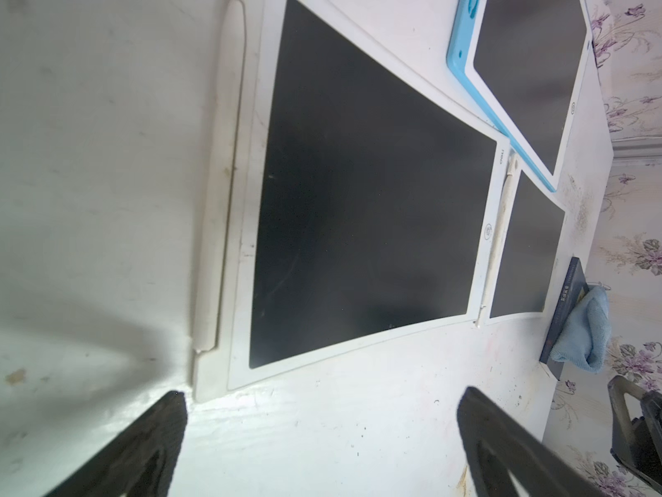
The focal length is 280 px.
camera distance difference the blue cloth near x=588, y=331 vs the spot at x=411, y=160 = 0.303 meters.
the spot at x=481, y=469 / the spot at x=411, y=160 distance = 0.142 meters.
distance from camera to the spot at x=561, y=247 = 0.447 meters.
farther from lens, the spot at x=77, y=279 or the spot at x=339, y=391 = The spot at x=339, y=391.
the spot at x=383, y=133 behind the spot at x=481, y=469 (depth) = 0.067 meters.
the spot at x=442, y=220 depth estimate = 0.206 meters.
